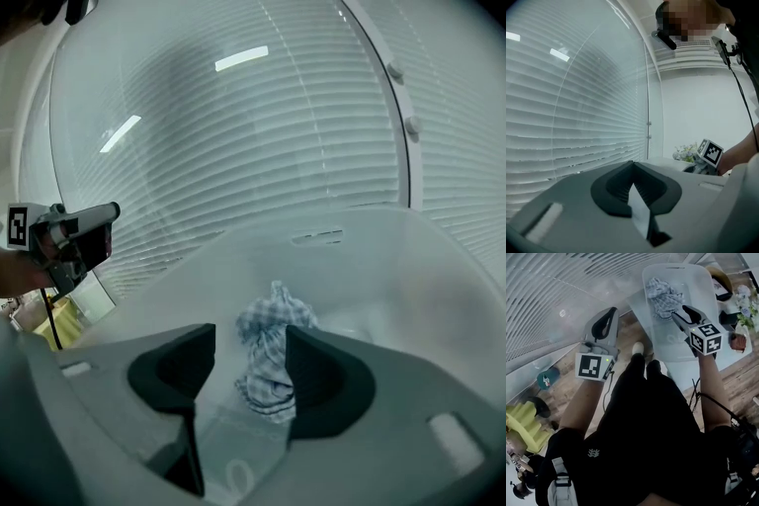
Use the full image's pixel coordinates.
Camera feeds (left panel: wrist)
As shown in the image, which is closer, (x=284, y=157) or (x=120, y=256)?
(x=284, y=157)

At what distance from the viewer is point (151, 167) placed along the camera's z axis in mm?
277

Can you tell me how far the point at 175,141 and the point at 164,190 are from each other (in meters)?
0.111

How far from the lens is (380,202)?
9.08 inches

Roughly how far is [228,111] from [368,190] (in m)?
0.297

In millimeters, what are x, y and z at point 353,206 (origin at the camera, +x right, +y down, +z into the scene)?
(191, -86, 248)

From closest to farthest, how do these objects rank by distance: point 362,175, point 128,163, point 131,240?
point 362,175 → point 128,163 → point 131,240

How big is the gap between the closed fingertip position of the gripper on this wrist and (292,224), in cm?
21.3

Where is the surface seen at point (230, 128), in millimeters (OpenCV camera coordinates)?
(-39, -230, 224)

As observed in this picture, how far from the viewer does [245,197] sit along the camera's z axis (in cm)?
28.1

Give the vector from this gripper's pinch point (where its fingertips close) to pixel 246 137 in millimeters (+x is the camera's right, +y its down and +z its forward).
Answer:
(0, -261, 122)

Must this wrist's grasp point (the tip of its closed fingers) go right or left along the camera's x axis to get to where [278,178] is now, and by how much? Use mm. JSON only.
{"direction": "right", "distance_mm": 57}

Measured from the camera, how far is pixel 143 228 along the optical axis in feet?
1.176

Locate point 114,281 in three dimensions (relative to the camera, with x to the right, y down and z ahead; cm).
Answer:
(-61.6, 12.9, 51.7)

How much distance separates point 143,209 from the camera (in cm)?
33.0

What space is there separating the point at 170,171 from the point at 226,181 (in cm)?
13.5

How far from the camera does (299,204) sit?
27.1cm

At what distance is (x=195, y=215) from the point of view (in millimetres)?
316

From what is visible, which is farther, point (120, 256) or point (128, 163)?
point (120, 256)

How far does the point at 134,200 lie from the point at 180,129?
0.223 m

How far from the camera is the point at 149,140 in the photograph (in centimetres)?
24.6

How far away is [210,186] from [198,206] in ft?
0.181

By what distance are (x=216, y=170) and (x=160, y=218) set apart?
0.190 metres

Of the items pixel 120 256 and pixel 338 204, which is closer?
pixel 338 204

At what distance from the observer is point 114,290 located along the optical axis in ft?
1.807

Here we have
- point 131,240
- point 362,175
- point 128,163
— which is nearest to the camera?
point 362,175

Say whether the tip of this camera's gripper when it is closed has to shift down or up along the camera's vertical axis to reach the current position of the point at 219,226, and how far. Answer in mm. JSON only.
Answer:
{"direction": "up", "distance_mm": 109}
